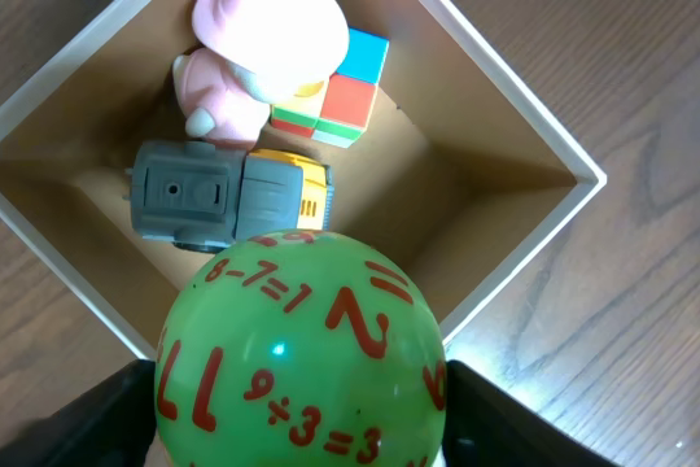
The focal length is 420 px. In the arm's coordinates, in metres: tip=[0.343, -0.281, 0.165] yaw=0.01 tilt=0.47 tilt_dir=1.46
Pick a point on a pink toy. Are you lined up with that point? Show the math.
Pink toy: pixel (263, 40)
Spot straight below the gripper: (287, 383)
Error right in the image ≈ -0.007 m
Error up in the image ≈ 0.113 m
Image right, in the arm's axes = (cos(yaw), sin(yaw)) = (cos(0.01), sin(0.01)) = (1.000, 0.010)
Image up, in the arm's axes = (-sin(yaw), cos(yaw)) = (-0.010, 1.000)
Move = error right × image right + error up × image up = -0.007 × (1.000, 0.010) + 0.113 × (-0.010, 1.000) = (-0.008, 0.113) m
Goal = tip + move = (0.343, -0.281) + (-0.008, 0.113) = (0.335, -0.168) m
Length of the move = √((-0.008)² + 0.113²) = 0.113 m
Lined up (within 0.02 m)? 0.113 ≥ 0.02, so no
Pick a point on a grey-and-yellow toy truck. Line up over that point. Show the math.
Grey-and-yellow toy truck: pixel (226, 195)
Spot straight below the gripper: (287, 383)
Error right in the image ≈ -0.023 m
Error up in the image ≈ 0.053 m
Image right, in the arm's axes = (cos(yaw), sin(yaw)) = (cos(0.01), sin(0.01)) = (1.000, 0.010)
Image up, in the arm's axes = (-sin(yaw), cos(yaw)) = (-0.010, 1.000)
Move = error right × image right + error up × image up = -0.023 × (1.000, 0.010) + 0.053 × (-0.010, 1.000) = (-0.024, 0.053) m
Goal = tip + move = (0.343, -0.281) + (-0.024, 0.053) = (0.319, -0.228) m
Length of the move = √((-0.024)² + 0.053²) = 0.058 m
Lined up before moving (within 0.02 m)? 0.058 ≥ 0.02, so no
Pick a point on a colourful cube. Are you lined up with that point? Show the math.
Colourful cube: pixel (342, 94)
Spot straight below the gripper: (287, 383)
Error right in the image ≈ 0.033 m
Error up in the image ≈ 0.107 m
Image right, in the arm's axes = (cos(yaw), sin(yaw)) = (cos(0.01), sin(0.01)) = (1.000, 0.010)
Image up, in the arm's axes = (-sin(yaw), cos(yaw)) = (-0.010, 1.000)
Move = error right × image right + error up × image up = 0.033 × (1.000, 0.010) + 0.107 × (-0.010, 1.000) = (0.032, 0.107) m
Goal = tip + move = (0.343, -0.281) + (0.032, 0.107) = (0.375, -0.174) m
Length of the move = √(0.032² + 0.107²) = 0.112 m
Lined up (within 0.02 m)? 0.112 ≥ 0.02, so no
